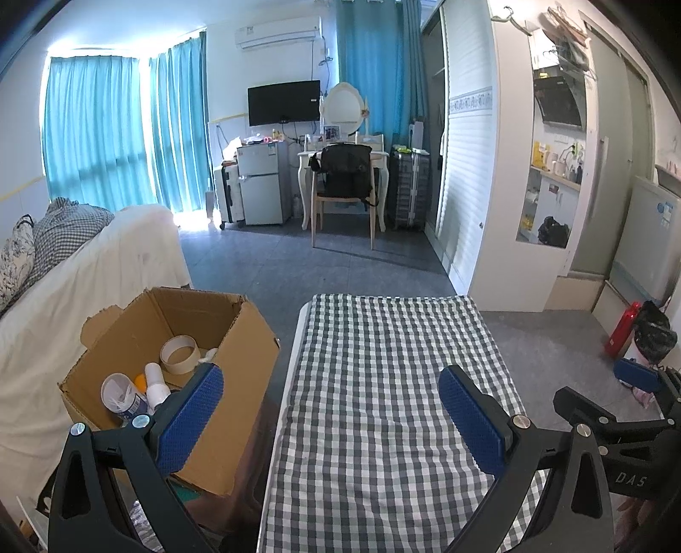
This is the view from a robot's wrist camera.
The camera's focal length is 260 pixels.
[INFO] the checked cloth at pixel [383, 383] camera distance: 0.38 metres
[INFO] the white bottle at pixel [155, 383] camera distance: 0.33 metres
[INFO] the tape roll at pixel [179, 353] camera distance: 0.47 metres
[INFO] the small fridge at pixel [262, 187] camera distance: 2.24 metres
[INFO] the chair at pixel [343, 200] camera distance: 1.75 metres
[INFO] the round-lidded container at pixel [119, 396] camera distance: 0.26 metres
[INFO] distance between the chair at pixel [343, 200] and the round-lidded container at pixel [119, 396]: 1.73 metres
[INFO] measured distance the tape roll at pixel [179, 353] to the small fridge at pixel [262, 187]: 2.10 metres
